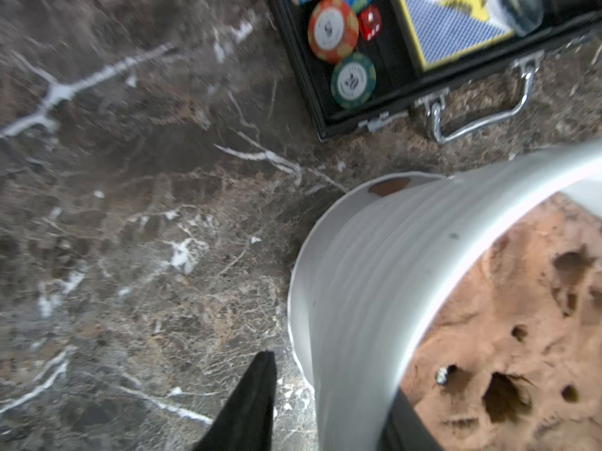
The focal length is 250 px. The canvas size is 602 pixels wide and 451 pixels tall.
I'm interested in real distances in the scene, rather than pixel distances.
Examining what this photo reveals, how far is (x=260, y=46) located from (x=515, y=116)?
25.4 cm

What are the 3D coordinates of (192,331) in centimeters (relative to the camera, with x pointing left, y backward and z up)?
(9.5, -23.2, -8.7)

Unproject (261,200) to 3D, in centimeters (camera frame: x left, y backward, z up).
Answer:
(3.5, -23.1, 2.1)

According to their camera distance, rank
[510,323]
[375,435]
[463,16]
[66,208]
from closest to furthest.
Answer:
[375,435] → [510,323] → [463,16] → [66,208]

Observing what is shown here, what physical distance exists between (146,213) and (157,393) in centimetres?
14.8

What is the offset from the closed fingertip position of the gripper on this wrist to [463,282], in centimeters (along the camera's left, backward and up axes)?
(-7.2, -2.1, 2.2)

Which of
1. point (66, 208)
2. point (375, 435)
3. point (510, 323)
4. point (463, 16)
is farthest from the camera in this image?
point (66, 208)

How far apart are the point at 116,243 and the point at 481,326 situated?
0.883 feet

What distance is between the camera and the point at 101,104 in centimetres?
22.4

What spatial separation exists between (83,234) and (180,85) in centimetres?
14.5

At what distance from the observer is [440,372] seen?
4.65 inches

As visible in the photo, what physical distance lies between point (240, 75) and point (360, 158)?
12.8 cm

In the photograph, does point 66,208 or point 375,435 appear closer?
point 375,435

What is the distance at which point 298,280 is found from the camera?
22.2 centimetres

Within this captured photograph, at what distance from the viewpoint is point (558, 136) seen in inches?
9.37

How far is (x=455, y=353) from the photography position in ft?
0.384

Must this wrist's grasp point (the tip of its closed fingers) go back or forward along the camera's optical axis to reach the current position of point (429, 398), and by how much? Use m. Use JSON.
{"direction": "forward", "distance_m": 0.019}

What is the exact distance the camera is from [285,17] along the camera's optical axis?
200 millimetres

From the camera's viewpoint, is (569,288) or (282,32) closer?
(569,288)

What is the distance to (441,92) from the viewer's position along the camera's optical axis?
20.4 cm

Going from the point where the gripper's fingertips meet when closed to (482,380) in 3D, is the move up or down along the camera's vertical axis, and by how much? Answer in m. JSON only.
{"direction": "down", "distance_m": 0.021}

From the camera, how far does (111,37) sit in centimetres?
22.2

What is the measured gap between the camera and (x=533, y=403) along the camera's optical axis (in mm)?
118

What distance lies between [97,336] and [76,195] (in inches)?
4.49

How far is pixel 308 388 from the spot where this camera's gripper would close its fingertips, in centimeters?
16.9

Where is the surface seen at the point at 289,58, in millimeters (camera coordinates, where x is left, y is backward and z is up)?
(10, -225, 141)

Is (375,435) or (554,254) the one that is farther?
(554,254)
